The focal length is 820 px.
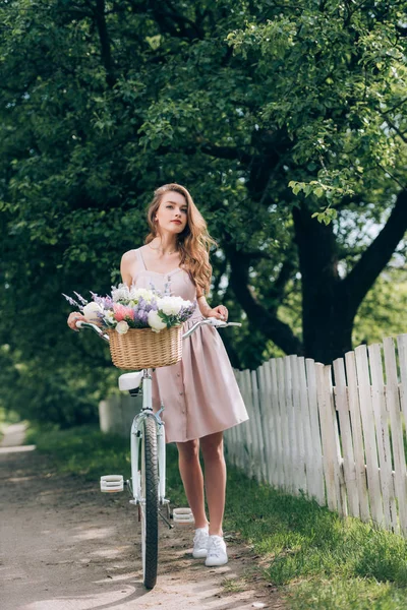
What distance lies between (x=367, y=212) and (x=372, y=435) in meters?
9.60

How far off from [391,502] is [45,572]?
2.15 metres

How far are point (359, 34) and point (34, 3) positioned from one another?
3.19m

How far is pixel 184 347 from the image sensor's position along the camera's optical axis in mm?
4898

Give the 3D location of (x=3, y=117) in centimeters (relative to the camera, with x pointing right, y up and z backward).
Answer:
(-240, 225, -978)

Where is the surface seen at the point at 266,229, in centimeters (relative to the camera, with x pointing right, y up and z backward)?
(67, 81, -871)

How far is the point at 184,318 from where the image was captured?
4.29 m

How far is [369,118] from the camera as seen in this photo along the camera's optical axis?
7047 mm

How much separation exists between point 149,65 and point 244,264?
3639mm

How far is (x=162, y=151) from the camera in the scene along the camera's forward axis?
29.5 ft

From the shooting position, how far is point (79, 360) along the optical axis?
63.3 feet

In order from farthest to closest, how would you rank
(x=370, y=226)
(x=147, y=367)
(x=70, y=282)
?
1. (x=370, y=226)
2. (x=70, y=282)
3. (x=147, y=367)

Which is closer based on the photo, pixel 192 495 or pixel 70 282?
pixel 192 495

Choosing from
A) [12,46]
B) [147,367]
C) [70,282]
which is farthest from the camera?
[70,282]

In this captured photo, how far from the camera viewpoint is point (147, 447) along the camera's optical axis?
170 inches

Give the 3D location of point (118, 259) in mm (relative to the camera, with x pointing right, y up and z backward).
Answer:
(-931, 496, -8945)

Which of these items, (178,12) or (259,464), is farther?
(178,12)

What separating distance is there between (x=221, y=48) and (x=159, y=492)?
530cm

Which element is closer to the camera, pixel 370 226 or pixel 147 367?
pixel 147 367

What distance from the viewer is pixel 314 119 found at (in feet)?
24.0

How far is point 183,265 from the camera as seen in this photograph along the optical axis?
4.98 meters

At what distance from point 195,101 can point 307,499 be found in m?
3.75

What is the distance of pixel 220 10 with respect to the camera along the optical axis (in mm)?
8852
